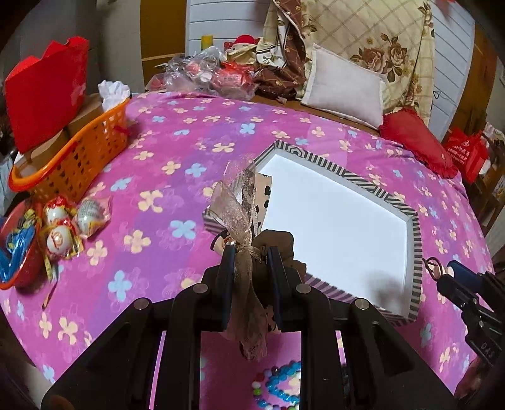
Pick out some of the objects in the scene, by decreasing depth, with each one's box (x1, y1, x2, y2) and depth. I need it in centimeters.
- white pillow: [301, 44, 383, 129], 68.3 cm
- white tray with striped rim: [255, 140, 422, 325], 27.6 cm
- wrapped white ball: [75, 199, 105, 237], 21.8 cm

